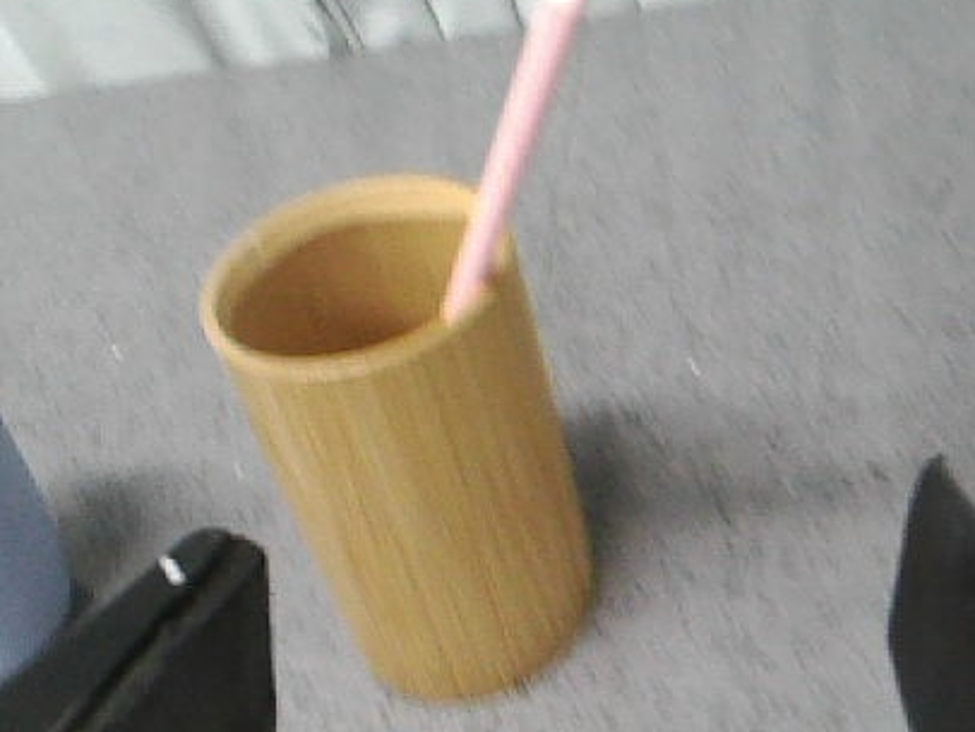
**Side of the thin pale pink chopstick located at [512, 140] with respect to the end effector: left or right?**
left

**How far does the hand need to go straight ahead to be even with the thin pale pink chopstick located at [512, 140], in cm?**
14.7 centimetres

